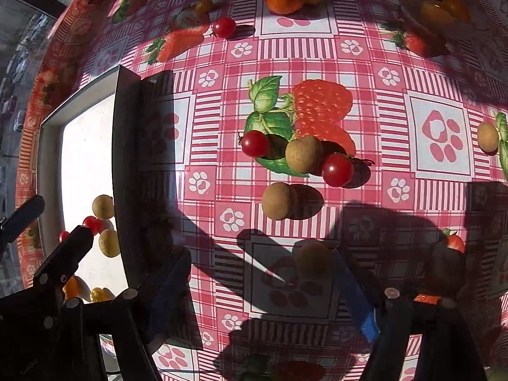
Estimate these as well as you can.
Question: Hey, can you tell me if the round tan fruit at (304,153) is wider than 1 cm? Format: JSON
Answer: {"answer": true}

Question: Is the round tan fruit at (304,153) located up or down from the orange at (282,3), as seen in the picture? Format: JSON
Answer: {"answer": "down"}

